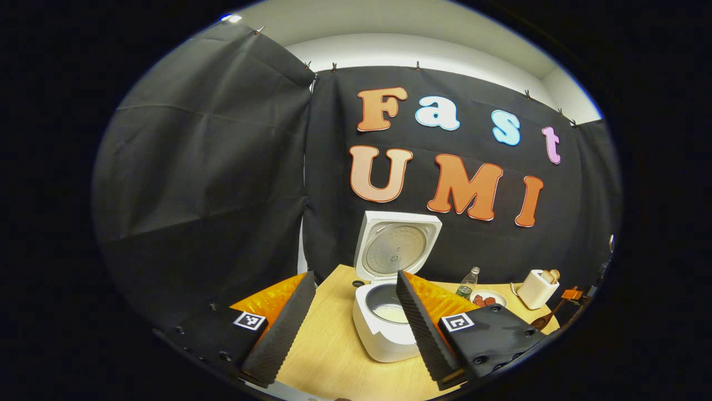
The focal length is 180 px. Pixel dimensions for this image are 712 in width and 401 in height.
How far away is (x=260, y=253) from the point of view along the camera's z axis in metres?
0.738

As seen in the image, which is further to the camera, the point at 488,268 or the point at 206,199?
the point at 488,268

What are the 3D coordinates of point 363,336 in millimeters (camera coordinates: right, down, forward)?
(22, 394, 339)

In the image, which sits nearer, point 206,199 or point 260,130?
point 206,199

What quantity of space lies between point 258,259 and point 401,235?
2.226ft

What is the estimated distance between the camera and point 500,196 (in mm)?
671

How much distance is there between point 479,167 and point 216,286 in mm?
1328

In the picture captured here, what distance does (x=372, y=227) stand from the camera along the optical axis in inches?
16.55

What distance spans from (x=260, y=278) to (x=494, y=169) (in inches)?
52.25

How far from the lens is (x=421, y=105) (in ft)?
2.473

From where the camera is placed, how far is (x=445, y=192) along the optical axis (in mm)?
770

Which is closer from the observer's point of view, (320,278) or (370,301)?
(370,301)

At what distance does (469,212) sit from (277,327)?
0.902 metres

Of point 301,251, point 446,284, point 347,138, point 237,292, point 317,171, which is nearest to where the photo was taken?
point 237,292

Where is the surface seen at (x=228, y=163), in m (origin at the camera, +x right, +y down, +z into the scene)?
(-0.476, -0.169, 0.530)

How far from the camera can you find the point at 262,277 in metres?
0.747

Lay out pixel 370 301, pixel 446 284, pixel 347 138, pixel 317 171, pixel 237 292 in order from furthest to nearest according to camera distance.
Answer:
pixel 317 171, pixel 347 138, pixel 446 284, pixel 237 292, pixel 370 301

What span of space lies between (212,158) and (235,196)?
0.653 feet

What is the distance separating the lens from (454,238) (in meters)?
0.778

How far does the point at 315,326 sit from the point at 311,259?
0.690m

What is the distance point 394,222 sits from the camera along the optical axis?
0.432 meters

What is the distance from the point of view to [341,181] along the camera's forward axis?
3.256 ft

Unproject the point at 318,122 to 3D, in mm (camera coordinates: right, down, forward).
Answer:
(-216, -537, 936)
